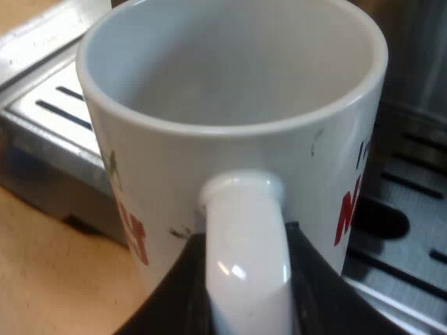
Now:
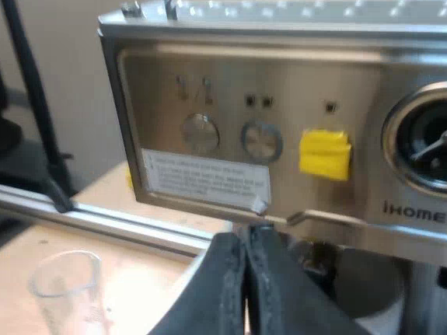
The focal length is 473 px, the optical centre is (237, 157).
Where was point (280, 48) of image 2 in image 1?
out of view
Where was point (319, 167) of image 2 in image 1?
out of view
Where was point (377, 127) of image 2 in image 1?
out of view
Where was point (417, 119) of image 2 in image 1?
out of view
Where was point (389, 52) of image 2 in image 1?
out of view
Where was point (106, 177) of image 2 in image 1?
out of view
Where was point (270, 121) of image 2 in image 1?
out of view
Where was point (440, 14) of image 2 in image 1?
out of view
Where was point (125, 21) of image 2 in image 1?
out of view
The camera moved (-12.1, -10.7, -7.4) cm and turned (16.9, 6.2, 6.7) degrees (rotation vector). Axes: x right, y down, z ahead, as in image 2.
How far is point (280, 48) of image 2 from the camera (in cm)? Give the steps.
Match in image 1: out of view, so can't triangulate
Estimated depth ≈ 18.6 cm
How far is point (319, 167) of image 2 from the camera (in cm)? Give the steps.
Match in image 1: out of view, so can't triangulate
Estimated depth ≈ 19.7 cm
